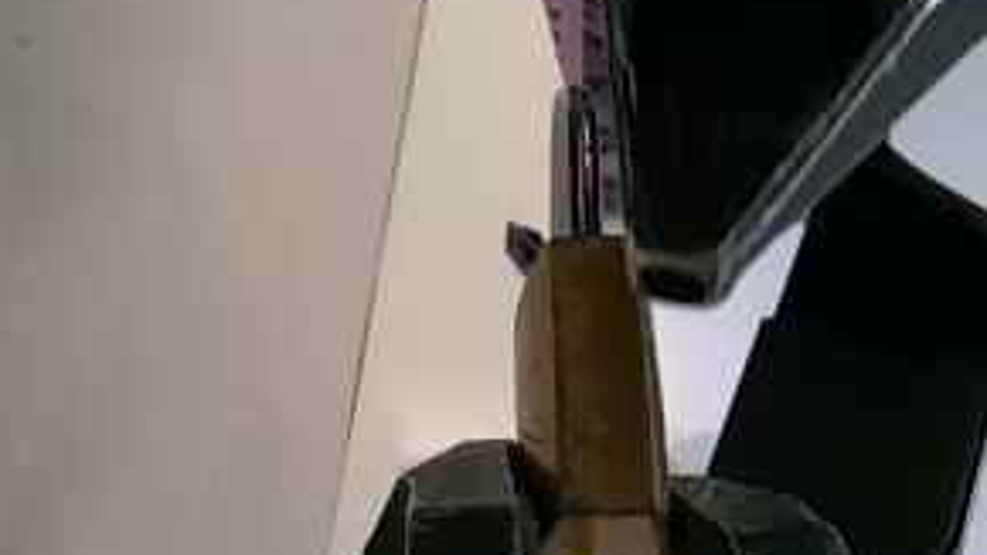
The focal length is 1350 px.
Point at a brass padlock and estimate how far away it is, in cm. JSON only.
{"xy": [587, 372], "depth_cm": 9.6}
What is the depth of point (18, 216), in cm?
23.5
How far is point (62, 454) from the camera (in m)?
0.24
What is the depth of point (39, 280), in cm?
24.0
